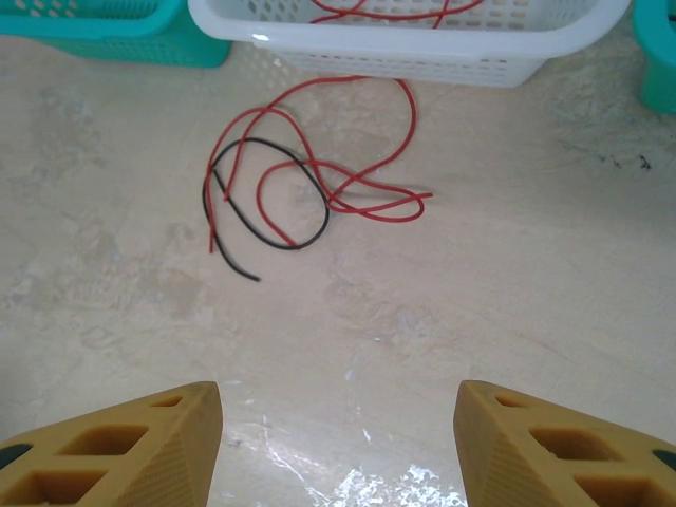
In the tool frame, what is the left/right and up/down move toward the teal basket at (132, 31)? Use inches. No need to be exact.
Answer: 6 in left, then 3 in up
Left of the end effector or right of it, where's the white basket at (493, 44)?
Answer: right
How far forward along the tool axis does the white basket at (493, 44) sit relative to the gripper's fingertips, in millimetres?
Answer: roughly 171 mm
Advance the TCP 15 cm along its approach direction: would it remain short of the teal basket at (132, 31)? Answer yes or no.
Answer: yes
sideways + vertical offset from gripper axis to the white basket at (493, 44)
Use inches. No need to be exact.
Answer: 3 in right, then 3 in up
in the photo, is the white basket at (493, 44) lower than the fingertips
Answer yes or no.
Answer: no
